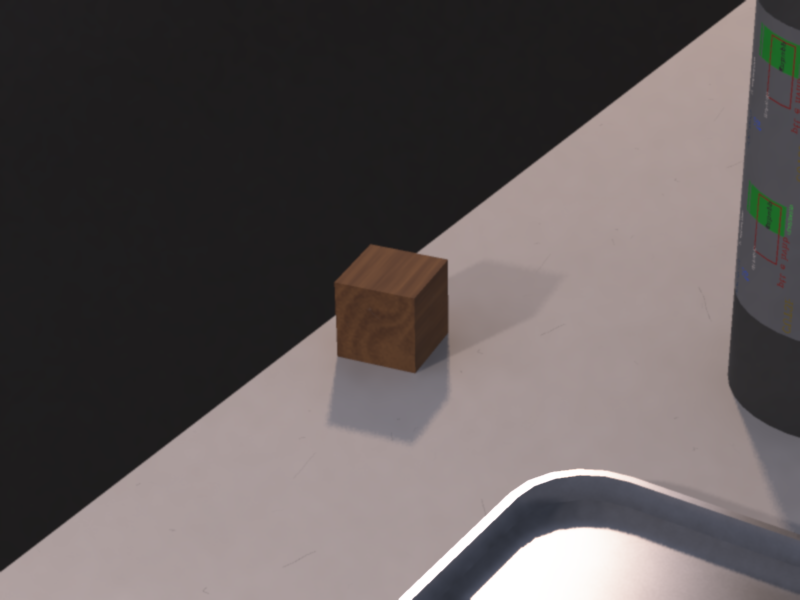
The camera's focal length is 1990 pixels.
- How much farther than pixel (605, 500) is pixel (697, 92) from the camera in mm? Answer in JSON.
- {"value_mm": 309}
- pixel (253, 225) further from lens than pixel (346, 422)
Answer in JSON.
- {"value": true}
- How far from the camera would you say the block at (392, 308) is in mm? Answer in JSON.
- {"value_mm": 760}
